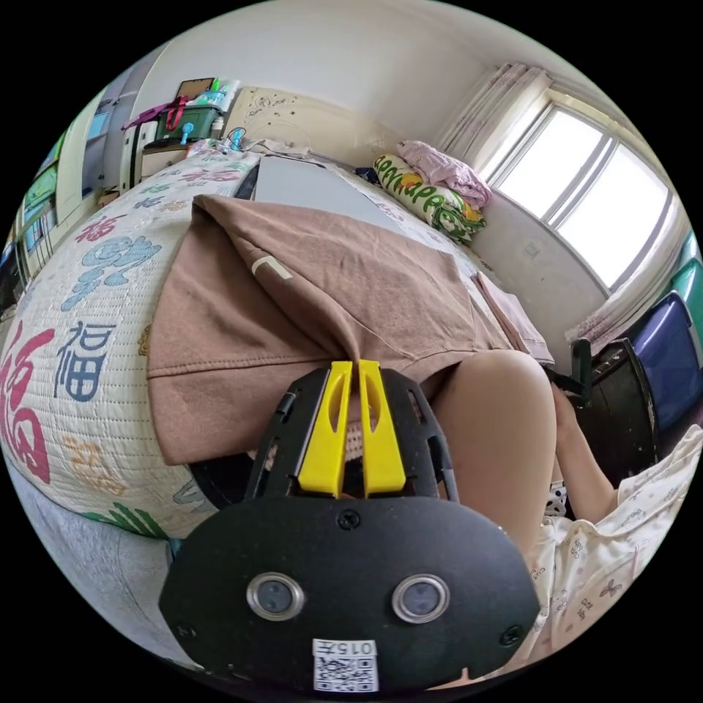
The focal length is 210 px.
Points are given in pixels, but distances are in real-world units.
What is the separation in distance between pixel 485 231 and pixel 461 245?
38.5 centimetres

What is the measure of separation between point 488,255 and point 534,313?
0.77m

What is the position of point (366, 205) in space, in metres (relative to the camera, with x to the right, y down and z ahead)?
(0.062, -0.721, 0.817)

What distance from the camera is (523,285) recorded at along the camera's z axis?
147.3 cm

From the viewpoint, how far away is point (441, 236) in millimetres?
1474

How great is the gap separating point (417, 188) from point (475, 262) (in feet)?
2.84

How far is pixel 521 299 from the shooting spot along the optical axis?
1518 millimetres

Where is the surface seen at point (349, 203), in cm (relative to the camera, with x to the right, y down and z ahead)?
(-1.6, -63.8, 71.5)

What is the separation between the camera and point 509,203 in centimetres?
136.5

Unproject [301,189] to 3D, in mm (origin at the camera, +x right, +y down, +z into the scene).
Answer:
(-209, -677, 647)

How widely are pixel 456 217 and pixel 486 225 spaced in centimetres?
47.5

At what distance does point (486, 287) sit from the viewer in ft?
2.95

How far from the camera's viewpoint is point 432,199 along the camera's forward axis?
1.38 meters

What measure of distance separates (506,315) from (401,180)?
1768 mm

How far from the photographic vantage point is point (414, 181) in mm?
1469

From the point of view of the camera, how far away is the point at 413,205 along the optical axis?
1.53 metres

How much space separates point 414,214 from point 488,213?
888mm

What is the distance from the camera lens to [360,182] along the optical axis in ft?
5.11
